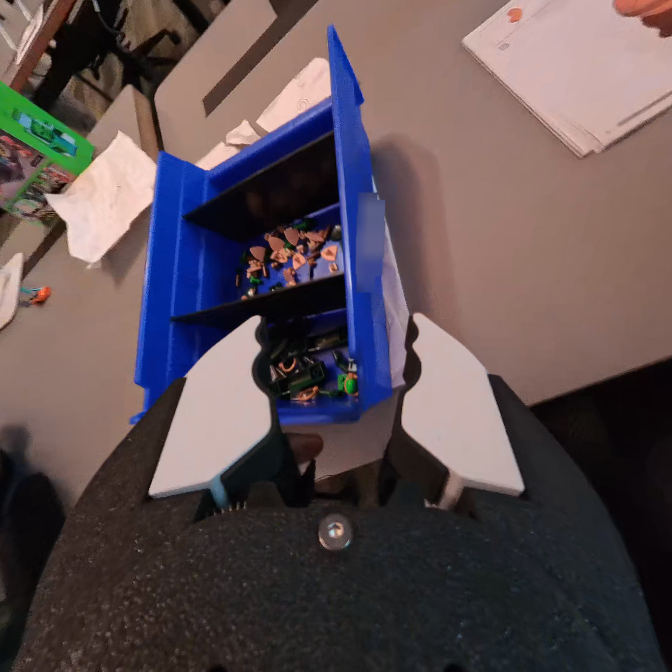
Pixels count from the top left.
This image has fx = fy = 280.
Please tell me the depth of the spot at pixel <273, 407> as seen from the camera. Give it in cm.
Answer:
The spot at pixel <273, 407> sits about 7.9 centimeters away.
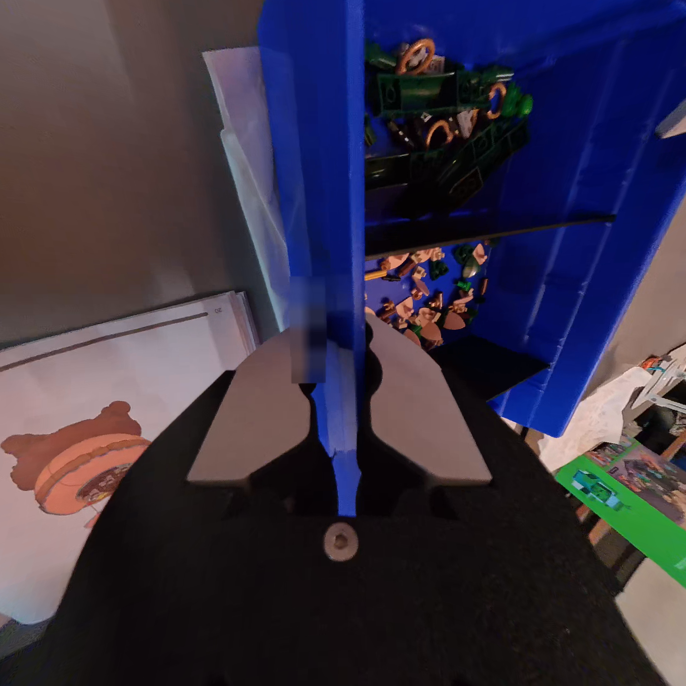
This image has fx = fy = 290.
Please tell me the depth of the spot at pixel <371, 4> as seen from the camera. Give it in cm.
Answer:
The spot at pixel <371, 4> sits about 11.5 centimeters away.
